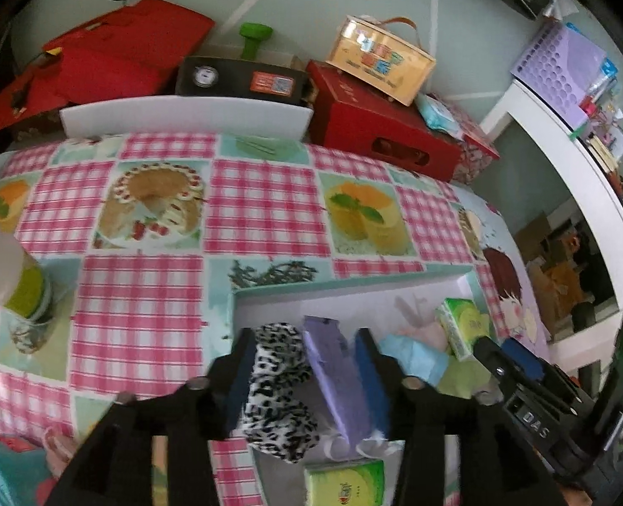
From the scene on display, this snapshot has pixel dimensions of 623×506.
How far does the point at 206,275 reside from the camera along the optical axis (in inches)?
8.23

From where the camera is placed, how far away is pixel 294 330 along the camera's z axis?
176 mm

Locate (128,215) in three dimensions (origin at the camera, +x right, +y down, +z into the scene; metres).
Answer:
(-0.181, -0.041, 0.208)

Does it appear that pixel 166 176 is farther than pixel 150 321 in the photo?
Yes

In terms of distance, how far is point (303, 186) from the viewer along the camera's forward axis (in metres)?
0.296

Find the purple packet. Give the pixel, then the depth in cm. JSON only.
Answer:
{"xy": [338, 384], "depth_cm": 15.7}

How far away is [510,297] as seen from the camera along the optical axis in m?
0.340

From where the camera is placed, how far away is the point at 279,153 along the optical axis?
0.311 meters

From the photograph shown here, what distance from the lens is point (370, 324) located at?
0.767ft

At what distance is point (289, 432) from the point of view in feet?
0.419

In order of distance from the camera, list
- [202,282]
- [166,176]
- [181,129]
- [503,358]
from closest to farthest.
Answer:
[503,358]
[202,282]
[166,176]
[181,129]

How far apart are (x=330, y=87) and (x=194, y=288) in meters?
0.408

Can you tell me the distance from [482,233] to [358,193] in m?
0.267

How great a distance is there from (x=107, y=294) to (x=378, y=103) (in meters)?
0.523

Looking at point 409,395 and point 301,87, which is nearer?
point 409,395

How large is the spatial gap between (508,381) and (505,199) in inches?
52.82

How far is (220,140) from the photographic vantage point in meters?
0.290

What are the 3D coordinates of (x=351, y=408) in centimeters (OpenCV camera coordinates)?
(2.7, 10.1, 14.5)
